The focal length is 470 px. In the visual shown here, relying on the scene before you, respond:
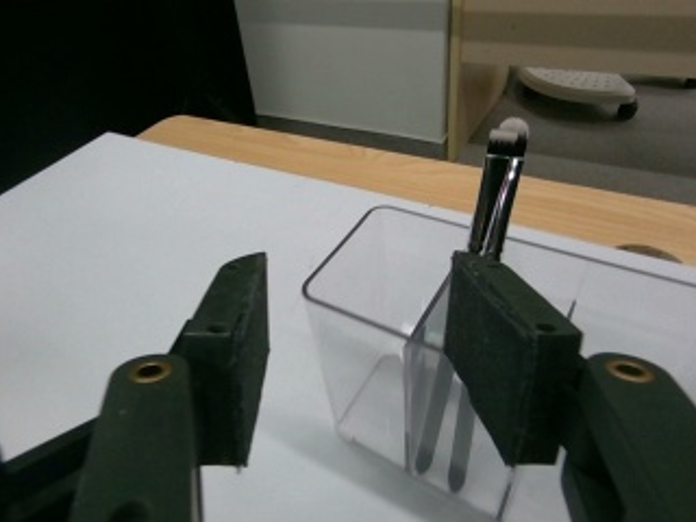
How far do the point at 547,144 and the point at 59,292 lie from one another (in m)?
1.576

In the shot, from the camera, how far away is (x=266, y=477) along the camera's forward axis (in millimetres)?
221

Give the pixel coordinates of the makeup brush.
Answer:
[496,196]

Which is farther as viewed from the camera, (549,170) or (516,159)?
(549,170)

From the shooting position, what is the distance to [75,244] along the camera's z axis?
380 millimetres

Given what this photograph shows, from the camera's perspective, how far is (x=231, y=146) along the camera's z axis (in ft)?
1.716

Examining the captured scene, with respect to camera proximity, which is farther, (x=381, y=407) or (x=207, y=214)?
(x=207, y=214)

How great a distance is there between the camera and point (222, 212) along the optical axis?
15.50 inches

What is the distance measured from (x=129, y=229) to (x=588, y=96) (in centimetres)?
165.5

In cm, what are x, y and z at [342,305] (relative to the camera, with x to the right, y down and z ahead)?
(-0.2, 1.8, 19.3)

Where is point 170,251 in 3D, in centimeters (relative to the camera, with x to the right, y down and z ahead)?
(-13.8, -0.8, 36.0)

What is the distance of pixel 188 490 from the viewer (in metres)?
0.045

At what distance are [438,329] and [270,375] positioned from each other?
0.129 meters

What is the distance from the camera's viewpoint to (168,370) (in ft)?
0.210

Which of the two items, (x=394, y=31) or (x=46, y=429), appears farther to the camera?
(x=394, y=31)

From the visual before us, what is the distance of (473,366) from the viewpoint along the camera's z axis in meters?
0.093

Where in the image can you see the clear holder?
[625, 320]

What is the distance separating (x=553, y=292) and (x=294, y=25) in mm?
1555

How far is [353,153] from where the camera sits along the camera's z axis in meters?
0.481
